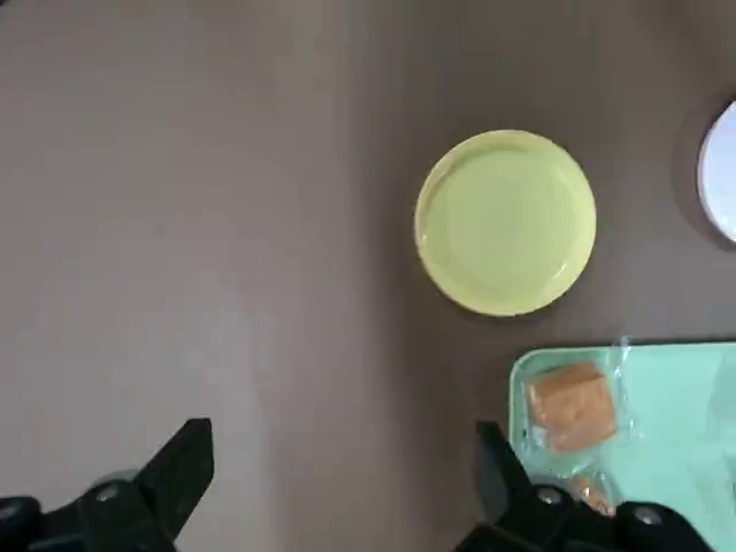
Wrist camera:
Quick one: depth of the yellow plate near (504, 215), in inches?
18.1 inches
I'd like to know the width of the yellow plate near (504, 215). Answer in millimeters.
185 millimeters
